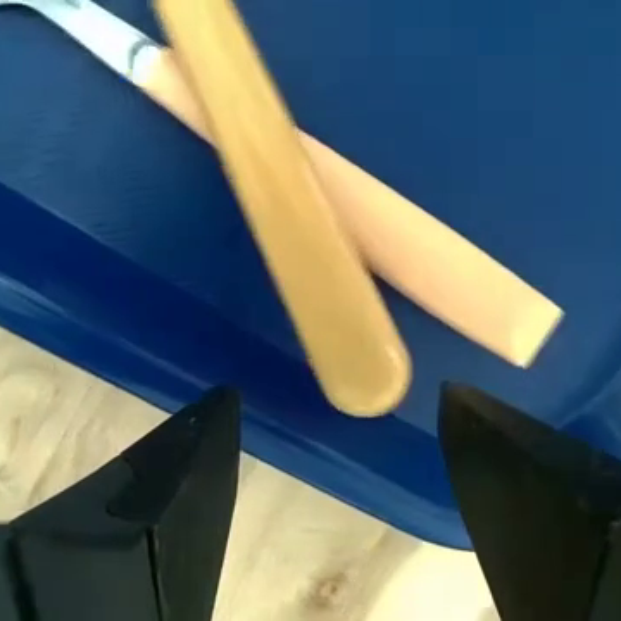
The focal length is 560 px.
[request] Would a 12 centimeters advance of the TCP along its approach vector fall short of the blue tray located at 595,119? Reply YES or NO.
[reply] NO.
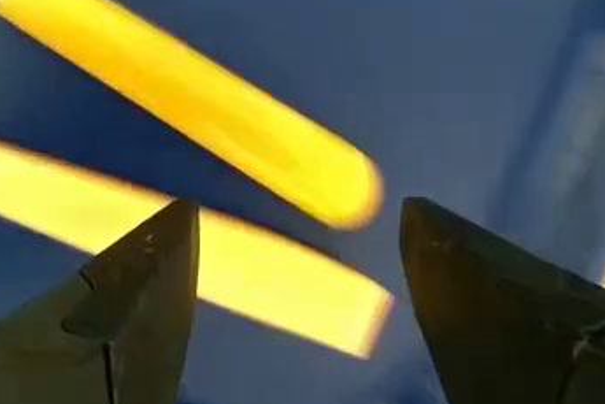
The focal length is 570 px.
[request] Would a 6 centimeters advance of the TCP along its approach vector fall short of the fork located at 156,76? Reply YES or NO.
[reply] NO.
